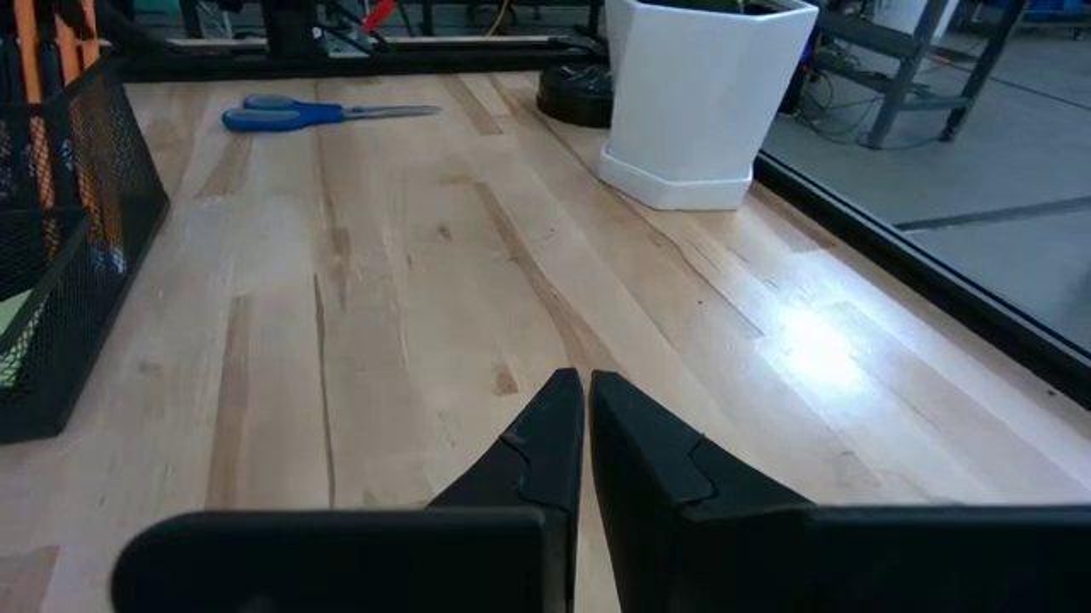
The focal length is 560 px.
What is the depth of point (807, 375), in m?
0.280
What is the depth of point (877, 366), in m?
0.288
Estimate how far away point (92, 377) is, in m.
0.249
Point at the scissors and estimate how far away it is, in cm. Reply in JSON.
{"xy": [270, 113], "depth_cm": 49.6}
